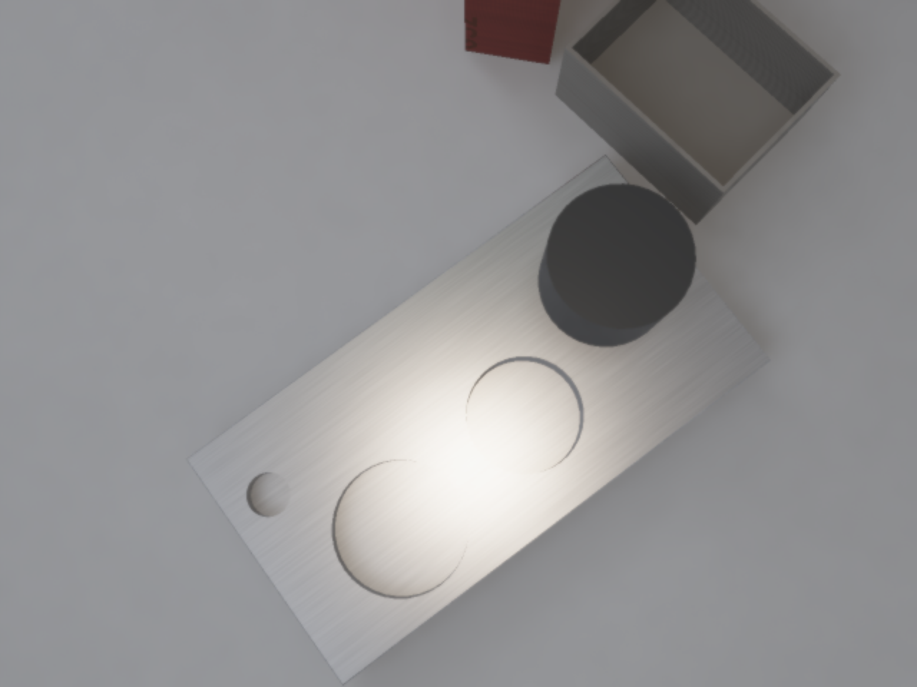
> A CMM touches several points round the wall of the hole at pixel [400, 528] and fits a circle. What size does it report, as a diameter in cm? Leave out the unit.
5
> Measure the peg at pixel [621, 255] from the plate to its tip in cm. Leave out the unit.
4
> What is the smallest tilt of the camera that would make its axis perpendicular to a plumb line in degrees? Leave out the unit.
81
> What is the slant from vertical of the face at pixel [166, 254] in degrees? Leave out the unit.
90
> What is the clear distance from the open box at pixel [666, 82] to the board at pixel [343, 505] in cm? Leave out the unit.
1
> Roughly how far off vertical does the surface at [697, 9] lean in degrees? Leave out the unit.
0
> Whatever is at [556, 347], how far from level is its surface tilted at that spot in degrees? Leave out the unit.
0
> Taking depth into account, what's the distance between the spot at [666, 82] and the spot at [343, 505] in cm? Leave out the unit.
20
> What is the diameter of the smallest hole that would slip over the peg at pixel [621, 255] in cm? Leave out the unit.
5
